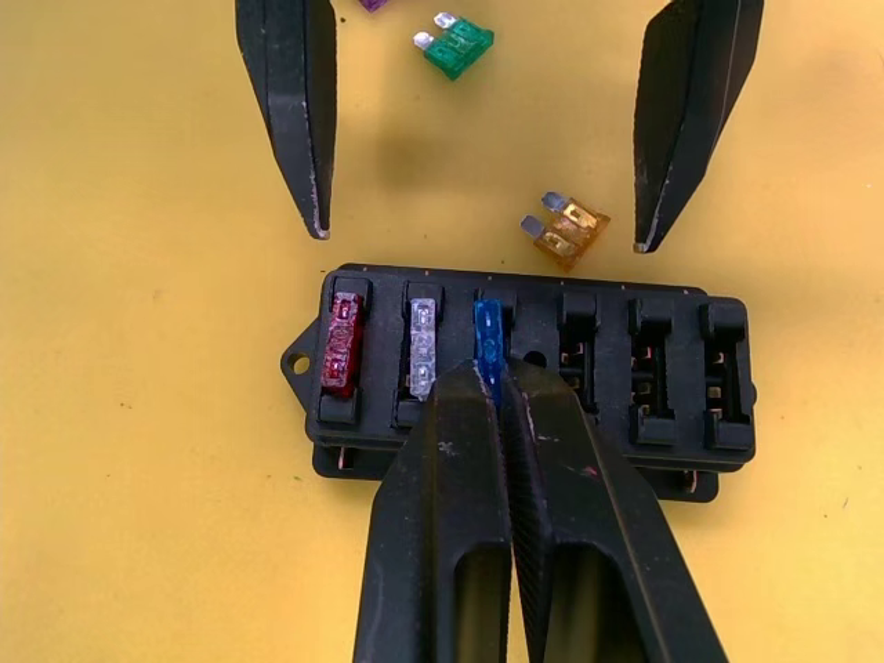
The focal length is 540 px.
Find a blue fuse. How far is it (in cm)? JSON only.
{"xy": [486, 310], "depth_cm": 10.4}
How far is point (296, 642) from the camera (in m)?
0.114
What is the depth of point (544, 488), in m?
0.063
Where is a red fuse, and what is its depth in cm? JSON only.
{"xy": [348, 321], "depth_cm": 10.4}
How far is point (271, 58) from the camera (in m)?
0.099
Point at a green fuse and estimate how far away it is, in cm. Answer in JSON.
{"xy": [462, 44], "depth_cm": 15.1}
